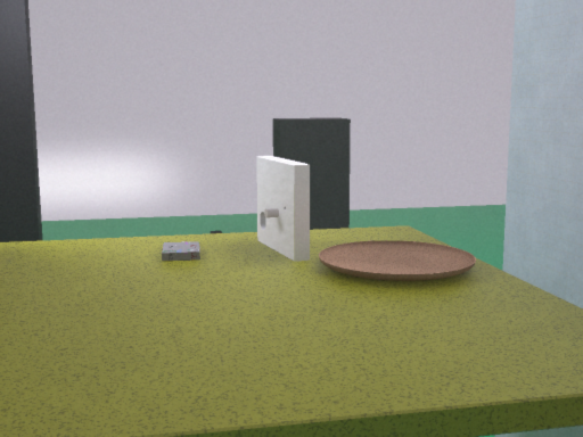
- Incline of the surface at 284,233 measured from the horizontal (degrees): 90°
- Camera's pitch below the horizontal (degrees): 10°
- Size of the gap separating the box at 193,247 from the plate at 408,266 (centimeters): 18.8 cm
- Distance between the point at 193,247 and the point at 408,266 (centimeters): 34.3 cm
